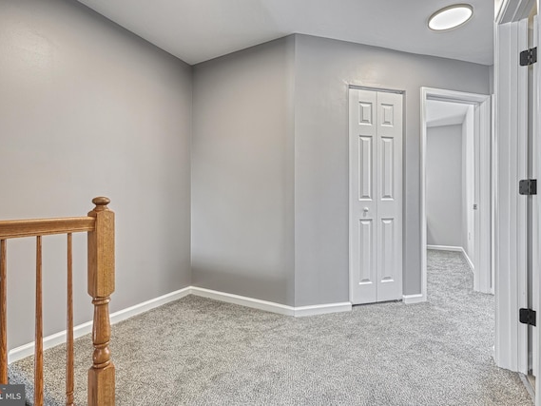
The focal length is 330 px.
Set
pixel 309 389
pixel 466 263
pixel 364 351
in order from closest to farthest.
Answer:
pixel 309 389
pixel 364 351
pixel 466 263

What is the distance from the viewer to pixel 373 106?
303 cm

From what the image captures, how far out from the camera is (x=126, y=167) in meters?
2.71

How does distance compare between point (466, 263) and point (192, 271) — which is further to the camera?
point (466, 263)

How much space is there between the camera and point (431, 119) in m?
5.84

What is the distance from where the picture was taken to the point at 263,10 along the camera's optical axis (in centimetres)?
244

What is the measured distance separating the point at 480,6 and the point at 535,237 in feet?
5.71

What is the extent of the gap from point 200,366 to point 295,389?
1.91ft

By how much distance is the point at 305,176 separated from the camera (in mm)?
2853

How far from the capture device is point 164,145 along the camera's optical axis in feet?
10.1

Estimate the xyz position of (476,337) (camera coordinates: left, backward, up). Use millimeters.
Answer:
(-1445, -2345, -940)

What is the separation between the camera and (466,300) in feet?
10.4

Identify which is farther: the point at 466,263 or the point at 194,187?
the point at 466,263

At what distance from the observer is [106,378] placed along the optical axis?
1371 mm

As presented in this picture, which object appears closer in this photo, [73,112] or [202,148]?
[73,112]

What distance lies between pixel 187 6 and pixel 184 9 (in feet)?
0.19

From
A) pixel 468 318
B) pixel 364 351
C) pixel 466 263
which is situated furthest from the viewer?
pixel 466 263

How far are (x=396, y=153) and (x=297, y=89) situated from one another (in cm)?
111

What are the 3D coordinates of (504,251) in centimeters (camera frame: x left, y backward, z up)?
(-132, -190, -27)

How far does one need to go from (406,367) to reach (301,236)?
4.11ft

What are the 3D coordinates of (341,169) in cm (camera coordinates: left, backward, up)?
(-63, -294, 30)

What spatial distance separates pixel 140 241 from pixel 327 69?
87.1 inches

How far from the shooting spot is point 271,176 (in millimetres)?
2946
